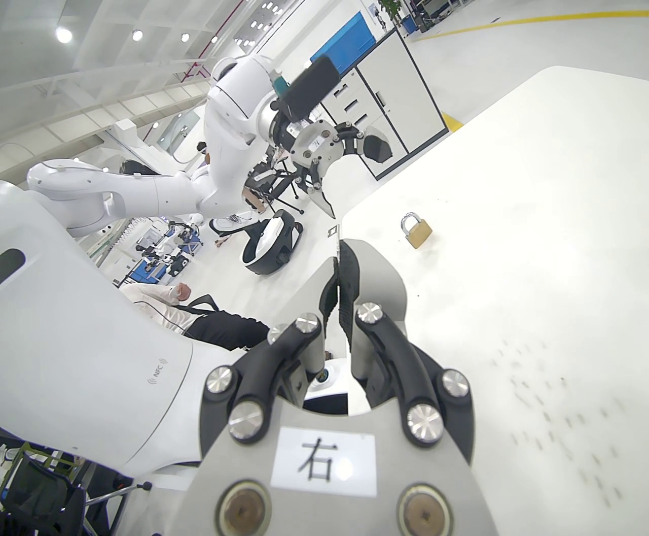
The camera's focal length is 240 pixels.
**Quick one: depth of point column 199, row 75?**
5.43m

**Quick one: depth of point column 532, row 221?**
0.31m

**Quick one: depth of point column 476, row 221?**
0.37m

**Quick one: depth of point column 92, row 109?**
3.95m

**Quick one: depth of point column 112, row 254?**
4.51m

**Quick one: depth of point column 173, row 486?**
0.35m

